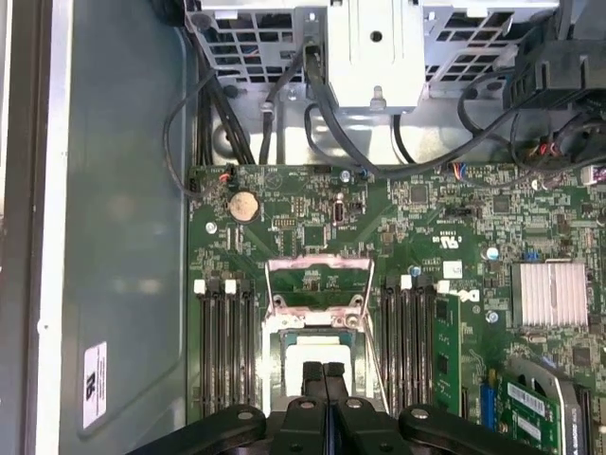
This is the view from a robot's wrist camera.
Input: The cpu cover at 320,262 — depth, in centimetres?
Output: roughly 26.0 centimetres
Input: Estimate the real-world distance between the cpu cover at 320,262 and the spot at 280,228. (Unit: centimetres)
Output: roughly 3.6 centimetres
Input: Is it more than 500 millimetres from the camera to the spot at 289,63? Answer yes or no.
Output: no
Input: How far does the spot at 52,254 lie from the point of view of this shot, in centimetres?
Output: roughly 11.4 centimetres
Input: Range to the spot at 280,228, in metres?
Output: roughly 0.264 metres
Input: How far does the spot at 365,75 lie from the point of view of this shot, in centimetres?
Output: roughly 18.6 centimetres
